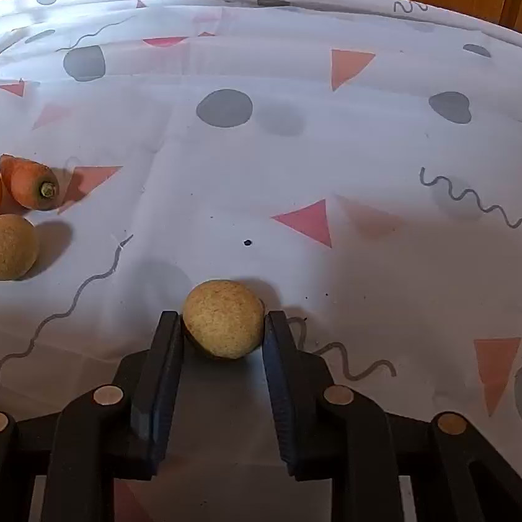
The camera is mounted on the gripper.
The true width of the small tan round fruit at (221, 313) is 0.024 m.
The camera sees the small tan round fruit at (221, 313) at a depth of 0.109 m.
